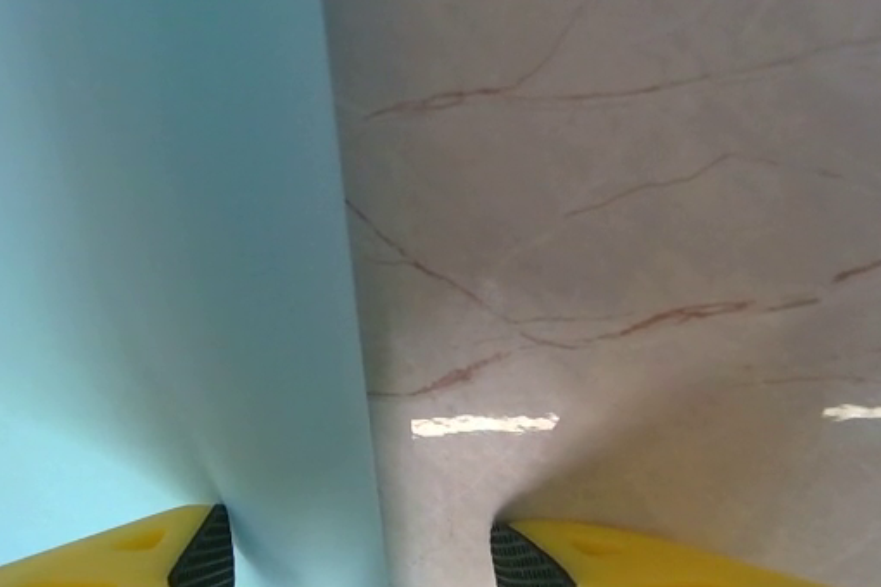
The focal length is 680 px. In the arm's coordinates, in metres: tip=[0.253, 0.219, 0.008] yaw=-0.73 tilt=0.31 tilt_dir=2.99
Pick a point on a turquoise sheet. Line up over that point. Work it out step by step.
Turquoise sheet: at (83, 271)
Spot straight below the gripper: (372, 537)
Offset right in the image ~ -0.032 m
Offset up in the image ~ 0.041 m
Image right, in the arm's axes = (cos(yaw), sin(yaw)) = (cos(-0.73), sin(-0.73)) = (0.745, -0.667)
Image up, in the arm's axes = (-sin(yaw), cos(yaw)) = (0.667, 0.745)
Move = offset right * image right + offset up * image up = -0.032 * (0.745, -0.667) + 0.041 * (0.667, 0.745) = (0.004, 0.052) m
New position = tip + move = (0.253, 0.219) + (0.004, 0.052) = (0.257, 0.271) m
Length of the move = sqrt(0.004**2 + 0.052**2) = 0.052 m
Lined up already (within 0.02 m)? 0.052 >= 0.02, so no
